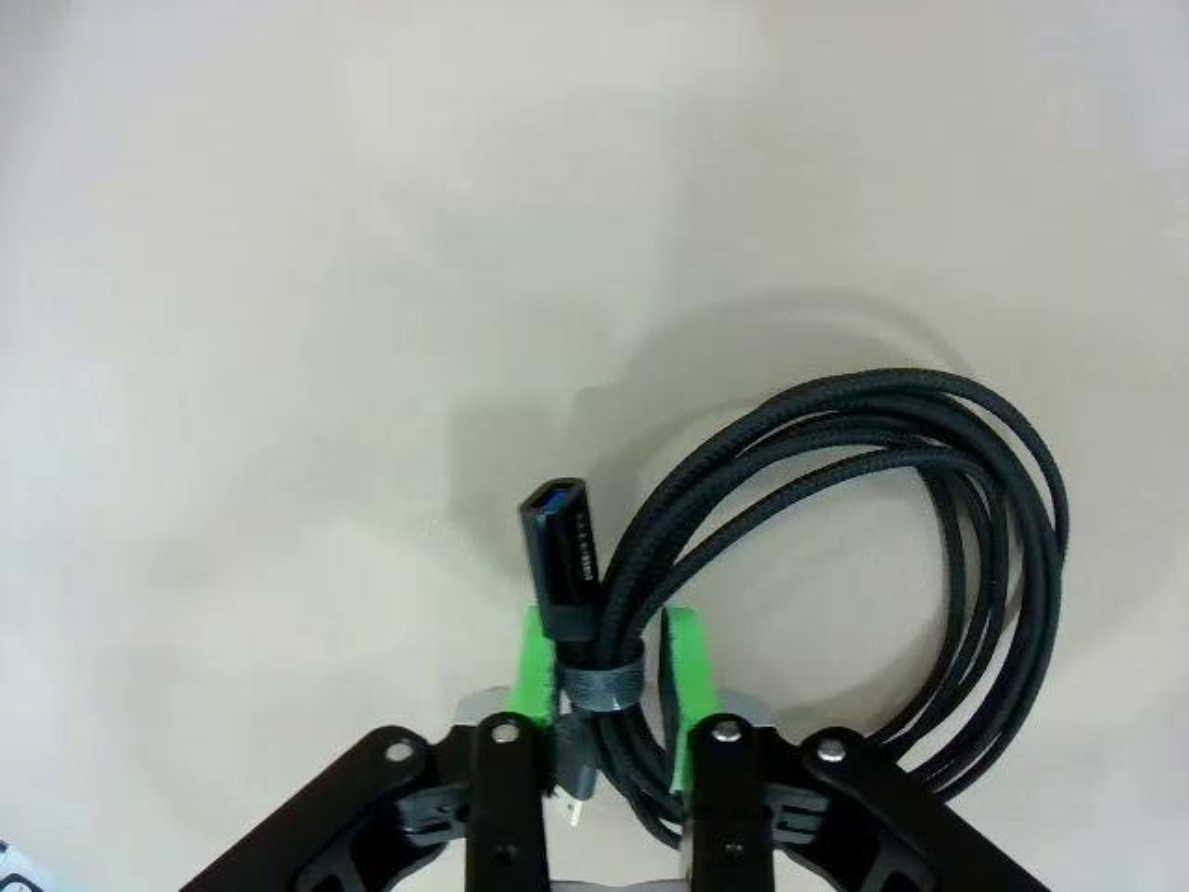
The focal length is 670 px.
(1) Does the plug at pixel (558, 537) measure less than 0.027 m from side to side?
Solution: Yes.
